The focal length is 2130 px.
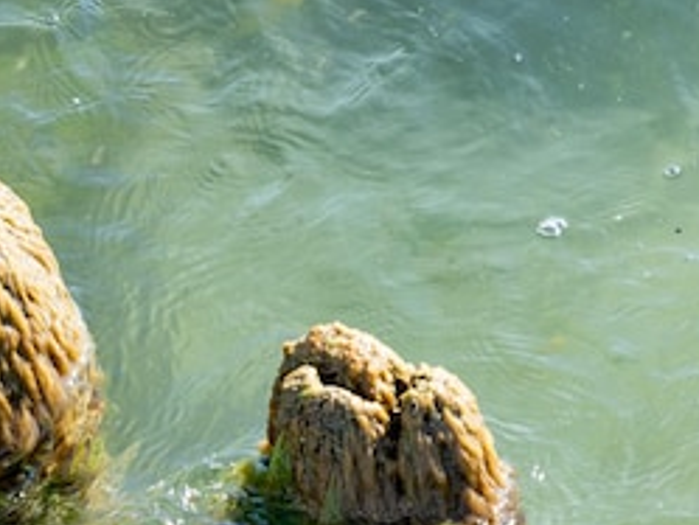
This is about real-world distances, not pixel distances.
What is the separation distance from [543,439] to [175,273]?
157cm

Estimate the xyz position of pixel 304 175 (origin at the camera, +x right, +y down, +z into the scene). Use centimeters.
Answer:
(-18, -34, 835)

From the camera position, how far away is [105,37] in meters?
8.89

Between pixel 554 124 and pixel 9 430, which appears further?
pixel 554 124

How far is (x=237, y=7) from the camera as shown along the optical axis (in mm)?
9000

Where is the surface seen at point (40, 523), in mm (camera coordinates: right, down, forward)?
(-954, 808, 6529)

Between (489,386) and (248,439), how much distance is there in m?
0.89

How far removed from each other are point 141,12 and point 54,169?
1.01 meters

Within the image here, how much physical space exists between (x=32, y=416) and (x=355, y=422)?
44.4 inches

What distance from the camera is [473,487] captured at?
6.10 m

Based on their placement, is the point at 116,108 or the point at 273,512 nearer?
the point at 273,512

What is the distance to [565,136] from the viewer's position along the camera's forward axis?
8488 mm

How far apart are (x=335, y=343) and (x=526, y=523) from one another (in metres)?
0.95

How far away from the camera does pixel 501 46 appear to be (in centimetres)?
883

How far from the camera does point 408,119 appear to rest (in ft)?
28.1

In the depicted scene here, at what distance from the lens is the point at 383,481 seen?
6.02m

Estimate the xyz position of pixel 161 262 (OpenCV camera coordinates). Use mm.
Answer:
(-706, 0, 7980)

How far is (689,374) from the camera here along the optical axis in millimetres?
7497

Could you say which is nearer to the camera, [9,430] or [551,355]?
[9,430]

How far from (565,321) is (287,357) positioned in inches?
73.2

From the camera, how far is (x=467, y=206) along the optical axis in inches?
324
